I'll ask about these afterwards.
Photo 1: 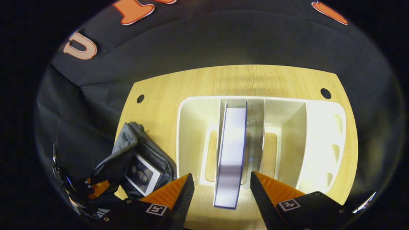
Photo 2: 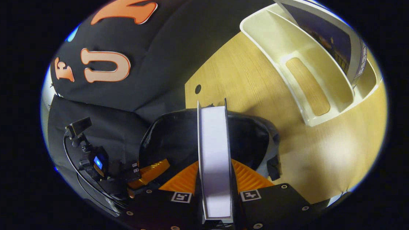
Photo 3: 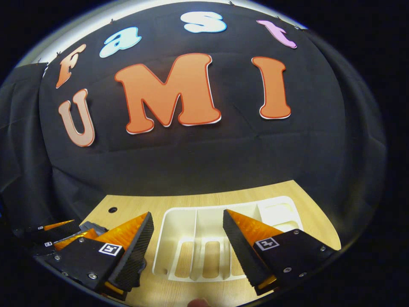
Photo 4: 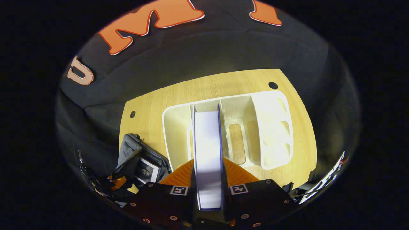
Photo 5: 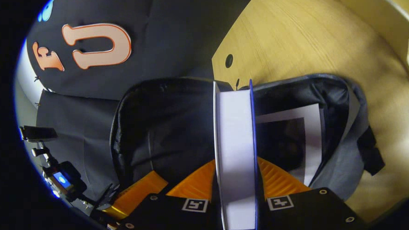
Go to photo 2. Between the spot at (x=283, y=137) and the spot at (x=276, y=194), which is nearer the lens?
the spot at (x=276, y=194)

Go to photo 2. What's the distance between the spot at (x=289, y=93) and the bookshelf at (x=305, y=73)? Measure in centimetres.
approx. 8.6 cm

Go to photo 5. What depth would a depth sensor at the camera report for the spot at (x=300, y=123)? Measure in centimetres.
approx. 21.4 cm

